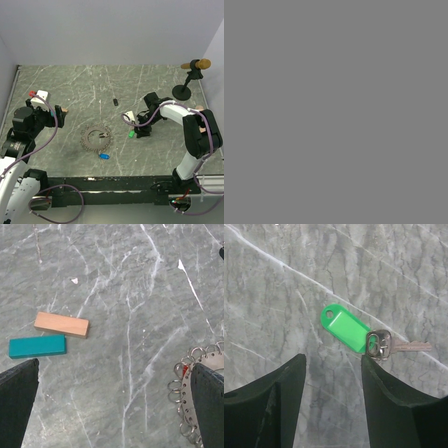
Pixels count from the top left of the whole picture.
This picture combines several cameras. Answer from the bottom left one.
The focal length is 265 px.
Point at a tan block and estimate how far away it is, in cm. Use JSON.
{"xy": [61, 324], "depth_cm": 37.7}
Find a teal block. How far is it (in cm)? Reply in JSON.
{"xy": [37, 346], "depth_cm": 36.5}
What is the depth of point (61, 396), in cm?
35.3
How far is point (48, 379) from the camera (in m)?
0.361
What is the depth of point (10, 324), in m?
0.387
